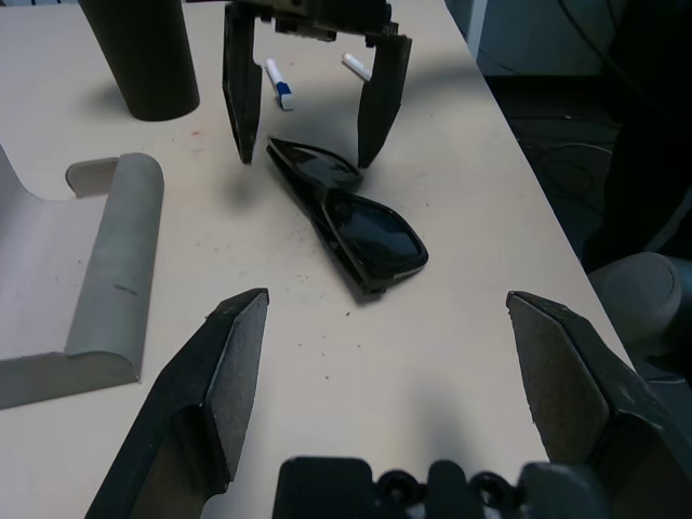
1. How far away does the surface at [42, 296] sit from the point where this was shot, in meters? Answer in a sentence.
The estimated depth of the surface at [42, 296] from the camera is 0.207 meters.
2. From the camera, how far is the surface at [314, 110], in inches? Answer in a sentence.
The surface at [314, 110] is at a depth of 13.9 inches.
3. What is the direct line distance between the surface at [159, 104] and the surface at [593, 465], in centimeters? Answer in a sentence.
The Euclidean distance from the surface at [159, 104] to the surface at [593, 465] measures 36.6 centimeters.
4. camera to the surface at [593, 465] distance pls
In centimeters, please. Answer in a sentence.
The surface at [593, 465] is at a depth of 7.5 centimeters.
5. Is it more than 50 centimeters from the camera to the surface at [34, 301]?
No
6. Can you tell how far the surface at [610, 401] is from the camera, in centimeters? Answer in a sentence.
In camera coordinates, the surface at [610, 401] has a depth of 7.3 centimeters.
